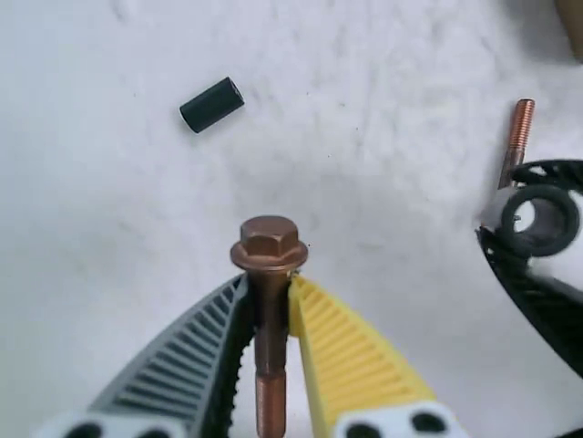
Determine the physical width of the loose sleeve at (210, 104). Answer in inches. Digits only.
0.8
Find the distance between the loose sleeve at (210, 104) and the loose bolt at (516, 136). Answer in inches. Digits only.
7.3
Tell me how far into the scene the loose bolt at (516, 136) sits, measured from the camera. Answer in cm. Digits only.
24.5
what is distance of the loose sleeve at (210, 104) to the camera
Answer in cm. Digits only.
25.3
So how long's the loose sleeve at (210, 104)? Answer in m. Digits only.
0.038
